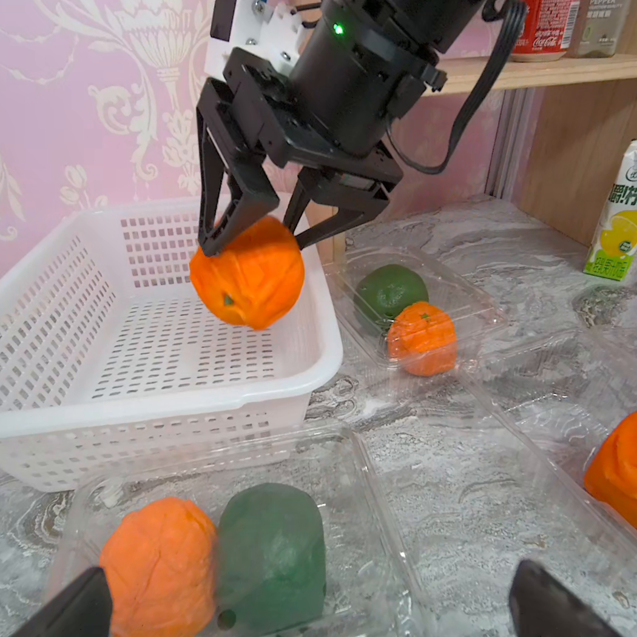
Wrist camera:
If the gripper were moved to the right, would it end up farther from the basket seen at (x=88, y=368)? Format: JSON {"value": true}
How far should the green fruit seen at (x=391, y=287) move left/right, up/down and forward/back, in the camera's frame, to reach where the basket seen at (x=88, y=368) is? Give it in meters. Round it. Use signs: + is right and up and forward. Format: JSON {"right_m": -0.30, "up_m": -0.07, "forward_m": 0.00}
